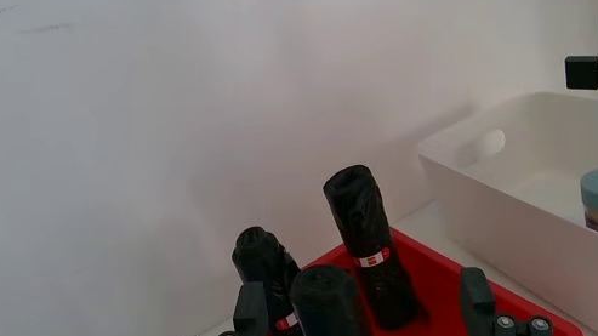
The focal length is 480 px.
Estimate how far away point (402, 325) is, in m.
0.447
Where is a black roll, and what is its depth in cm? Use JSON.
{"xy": [353, 194], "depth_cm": 39.2}
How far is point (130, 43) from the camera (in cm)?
44.5
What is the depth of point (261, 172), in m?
0.533
